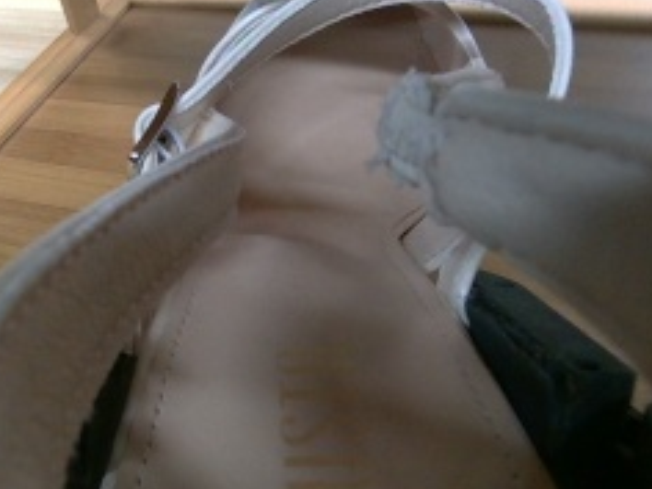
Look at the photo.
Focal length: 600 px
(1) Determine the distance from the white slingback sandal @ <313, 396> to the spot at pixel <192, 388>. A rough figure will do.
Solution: 15 mm
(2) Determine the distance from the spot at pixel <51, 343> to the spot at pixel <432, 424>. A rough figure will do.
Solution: 43 mm
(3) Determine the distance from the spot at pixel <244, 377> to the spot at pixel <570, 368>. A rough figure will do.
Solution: 37 mm
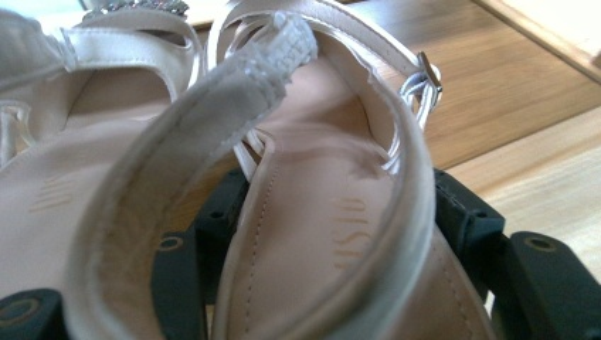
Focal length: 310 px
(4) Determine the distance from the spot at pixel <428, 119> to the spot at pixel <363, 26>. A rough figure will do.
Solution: 87 mm
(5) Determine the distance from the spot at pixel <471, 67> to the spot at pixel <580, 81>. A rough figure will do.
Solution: 78 mm
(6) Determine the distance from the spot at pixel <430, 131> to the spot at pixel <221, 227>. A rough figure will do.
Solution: 158 mm
